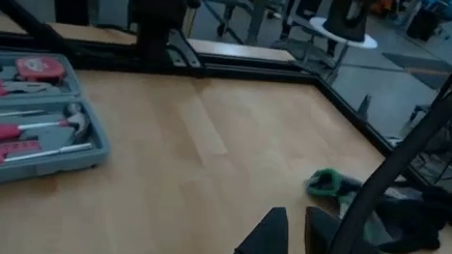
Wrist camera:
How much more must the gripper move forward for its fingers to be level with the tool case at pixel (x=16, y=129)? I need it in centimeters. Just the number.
27.5
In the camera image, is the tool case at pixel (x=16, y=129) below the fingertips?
no
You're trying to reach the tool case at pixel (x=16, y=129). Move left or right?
left
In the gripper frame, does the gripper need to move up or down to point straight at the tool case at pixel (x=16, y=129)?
down
